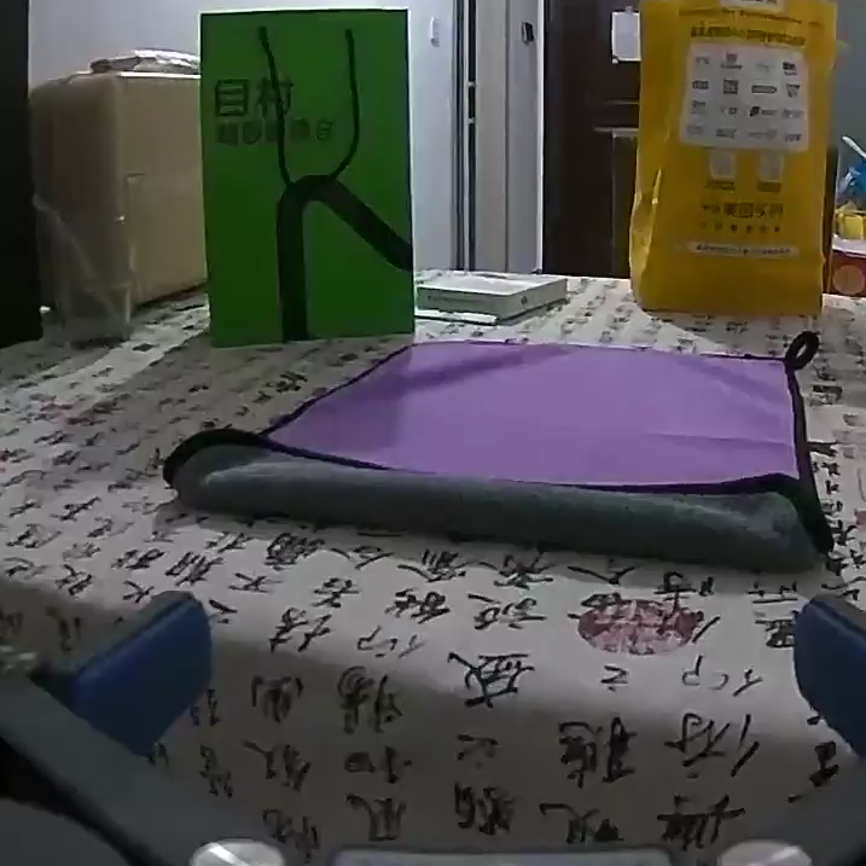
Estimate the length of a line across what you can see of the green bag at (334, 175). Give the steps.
True size ≈ 16.7 cm
Endpoints: (202, 179), (408, 173)
Size in pixels = √((408 - 202)² + (179 - 173)²) = 206 px
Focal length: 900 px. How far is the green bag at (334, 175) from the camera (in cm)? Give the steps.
Depth = focal length × true size / size in pixels = 900 × 16.7 / 206 = 73.0 cm
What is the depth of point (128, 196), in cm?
77.2
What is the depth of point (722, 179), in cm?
78.3
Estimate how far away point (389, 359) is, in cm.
64.1
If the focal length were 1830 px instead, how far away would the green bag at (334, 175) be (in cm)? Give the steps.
Depth = focal length × true size / size in pixels = 1830 × 16.7 / 206 = 148.4 cm
